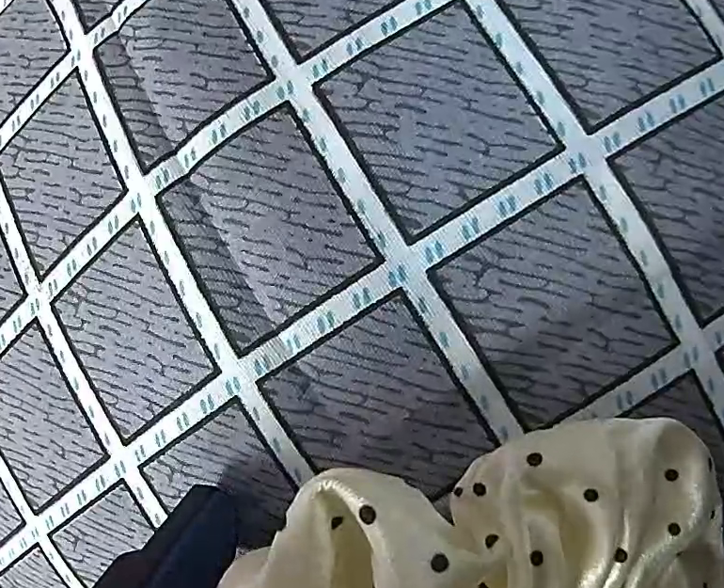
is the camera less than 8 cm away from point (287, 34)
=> no
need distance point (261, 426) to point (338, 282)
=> 0.032 m
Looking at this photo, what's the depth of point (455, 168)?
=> 0.100 m
